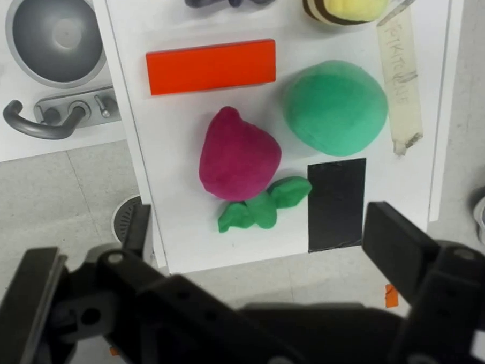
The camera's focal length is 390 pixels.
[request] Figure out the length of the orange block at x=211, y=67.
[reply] approx. 9.1 cm
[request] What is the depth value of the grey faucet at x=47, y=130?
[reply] approx. 53.7 cm
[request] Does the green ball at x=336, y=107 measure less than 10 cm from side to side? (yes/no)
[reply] yes
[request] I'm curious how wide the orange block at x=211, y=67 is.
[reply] approx. 3.0 cm
